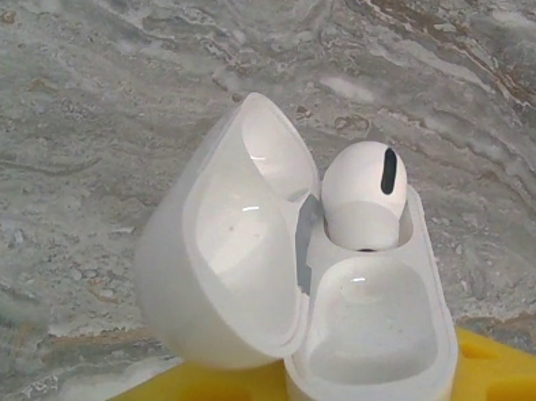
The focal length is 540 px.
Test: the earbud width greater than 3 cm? No.
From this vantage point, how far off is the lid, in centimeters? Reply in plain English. The camera is 5.9 cm from the lid.
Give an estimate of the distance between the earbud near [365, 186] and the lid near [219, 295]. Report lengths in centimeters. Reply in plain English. They're about 2.9 cm apart.
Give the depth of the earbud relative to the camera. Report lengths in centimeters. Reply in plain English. The camera is 8.0 cm from the earbud.
